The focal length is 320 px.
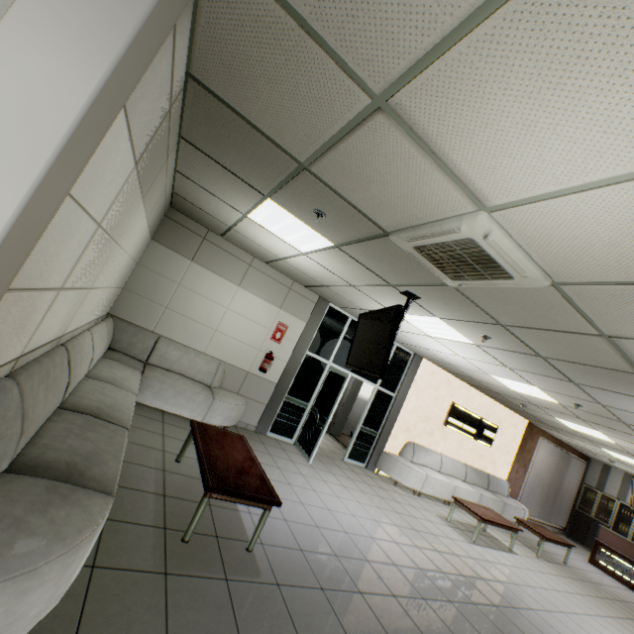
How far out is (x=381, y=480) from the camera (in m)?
7.78

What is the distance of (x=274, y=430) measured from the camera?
7.09 metres

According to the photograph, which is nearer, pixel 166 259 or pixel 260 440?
pixel 166 259

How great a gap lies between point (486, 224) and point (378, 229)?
1035mm

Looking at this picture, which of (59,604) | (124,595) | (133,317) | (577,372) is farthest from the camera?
(133,317)

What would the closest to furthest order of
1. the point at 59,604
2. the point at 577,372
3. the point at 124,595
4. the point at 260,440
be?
the point at 59,604, the point at 124,595, the point at 577,372, the point at 260,440

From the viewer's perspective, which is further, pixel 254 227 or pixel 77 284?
pixel 254 227

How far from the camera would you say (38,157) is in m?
1.09

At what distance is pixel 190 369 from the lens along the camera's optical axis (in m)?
5.88

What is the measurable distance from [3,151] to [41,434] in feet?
6.54

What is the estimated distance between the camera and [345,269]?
462 cm

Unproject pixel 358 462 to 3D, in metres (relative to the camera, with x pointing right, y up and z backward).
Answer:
(1.06, -3.73, -8.15)

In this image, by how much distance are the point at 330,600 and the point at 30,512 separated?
8.64 ft

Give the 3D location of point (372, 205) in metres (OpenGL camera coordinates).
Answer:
(0.47, 0.94, -2.67)

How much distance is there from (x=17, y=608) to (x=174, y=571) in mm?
1310

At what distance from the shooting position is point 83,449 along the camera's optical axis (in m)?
2.26

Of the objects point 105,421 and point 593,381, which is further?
point 593,381

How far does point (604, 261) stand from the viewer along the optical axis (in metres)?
2.05

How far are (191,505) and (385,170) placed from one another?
12.0 feet

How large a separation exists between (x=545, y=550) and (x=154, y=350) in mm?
11326

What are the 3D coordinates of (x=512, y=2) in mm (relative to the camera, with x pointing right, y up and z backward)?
(669, 1076, -1084)

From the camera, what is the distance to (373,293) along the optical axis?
510 centimetres

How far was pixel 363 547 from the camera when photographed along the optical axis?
4.16 m
